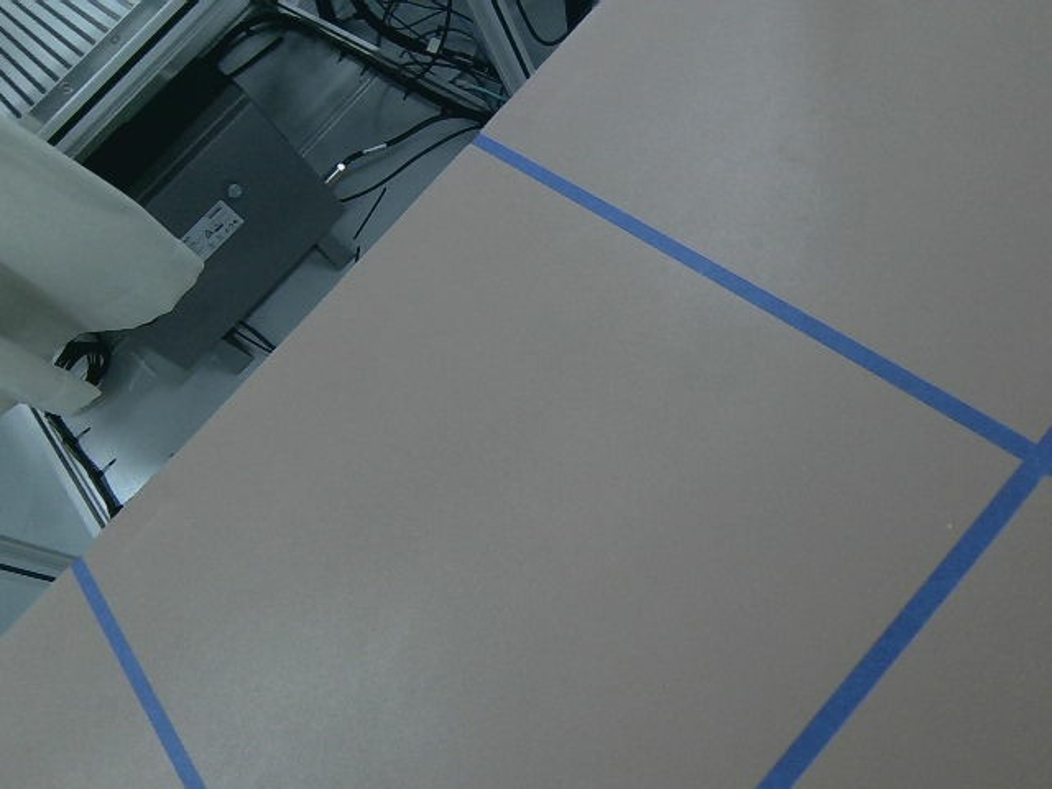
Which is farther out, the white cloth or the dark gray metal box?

the dark gray metal box

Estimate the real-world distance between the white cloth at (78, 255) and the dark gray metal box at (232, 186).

439 mm

